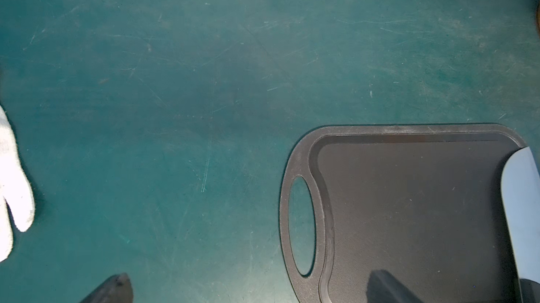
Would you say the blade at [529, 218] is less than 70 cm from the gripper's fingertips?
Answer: yes
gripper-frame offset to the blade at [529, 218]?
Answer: 32.2 cm to the right, 12.4 cm down and 14.8 cm forward
